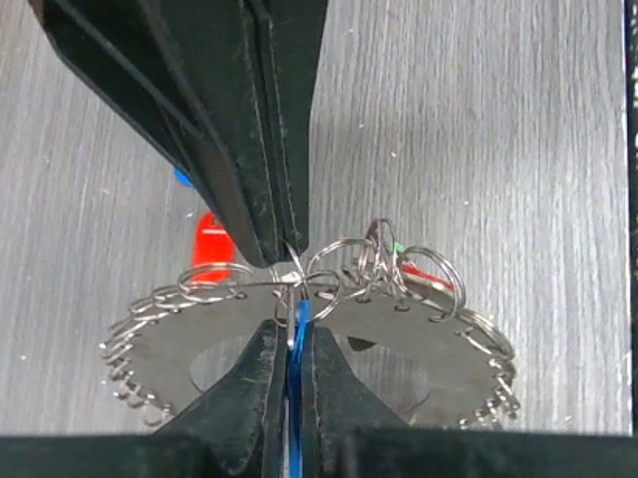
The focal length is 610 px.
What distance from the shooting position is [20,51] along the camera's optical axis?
0.385 metres

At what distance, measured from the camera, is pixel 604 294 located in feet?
0.887

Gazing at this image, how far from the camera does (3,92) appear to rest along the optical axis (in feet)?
1.249

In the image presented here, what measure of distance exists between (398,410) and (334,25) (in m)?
0.206

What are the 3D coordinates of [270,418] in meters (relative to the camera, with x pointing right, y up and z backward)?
(-0.007, -0.026, -0.087)

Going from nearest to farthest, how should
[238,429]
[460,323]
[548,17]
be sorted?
[238,429] < [460,323] < [548,17]

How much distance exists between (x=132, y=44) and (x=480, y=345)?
0.405 feet

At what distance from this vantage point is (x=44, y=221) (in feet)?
1.142

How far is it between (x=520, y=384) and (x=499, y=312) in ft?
0.108

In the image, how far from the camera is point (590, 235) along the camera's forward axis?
27.8cm

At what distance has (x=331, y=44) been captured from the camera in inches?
13.18

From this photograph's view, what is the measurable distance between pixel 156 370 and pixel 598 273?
0.196 m

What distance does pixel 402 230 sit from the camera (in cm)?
29.9

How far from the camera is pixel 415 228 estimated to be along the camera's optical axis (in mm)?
297

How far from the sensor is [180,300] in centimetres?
16.7

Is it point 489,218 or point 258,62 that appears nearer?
point 258,62

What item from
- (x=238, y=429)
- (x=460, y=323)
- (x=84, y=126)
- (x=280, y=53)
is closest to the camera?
(x=238, y=429)

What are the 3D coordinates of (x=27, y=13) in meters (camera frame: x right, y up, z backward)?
(-0.190, 0.147, -0.393)

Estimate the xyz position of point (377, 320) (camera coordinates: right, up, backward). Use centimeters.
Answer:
(1.6, -2.3, -16.8)

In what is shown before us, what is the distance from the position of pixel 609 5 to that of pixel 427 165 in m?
0.118

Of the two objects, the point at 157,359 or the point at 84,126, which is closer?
the point at 157,359

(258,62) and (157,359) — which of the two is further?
(157,359)

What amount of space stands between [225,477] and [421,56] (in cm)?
30.6
